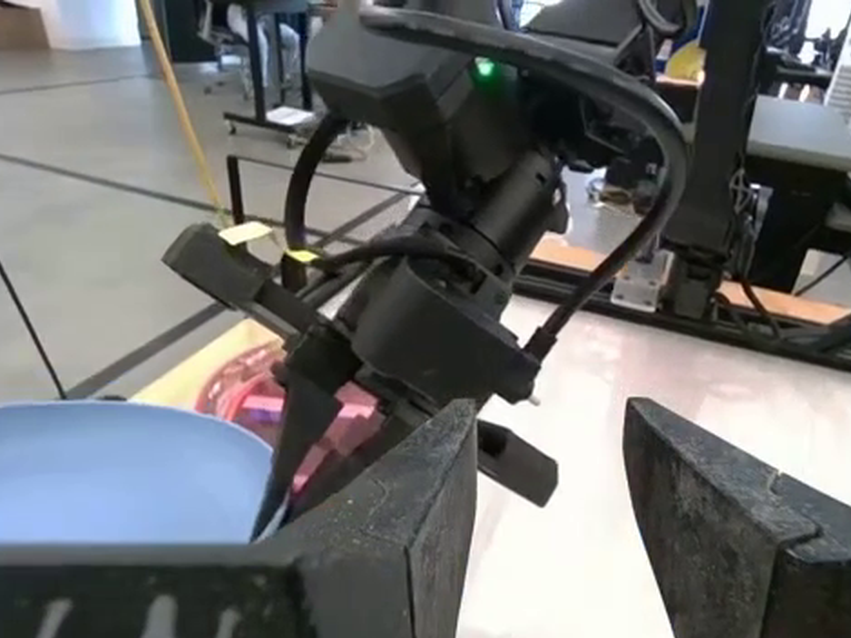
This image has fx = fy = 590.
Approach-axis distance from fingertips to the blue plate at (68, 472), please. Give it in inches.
About 5.9 in, forward only.
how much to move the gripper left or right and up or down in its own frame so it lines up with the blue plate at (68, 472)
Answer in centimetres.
The gripper should go 22.6 cm left and 10.9 cm down.
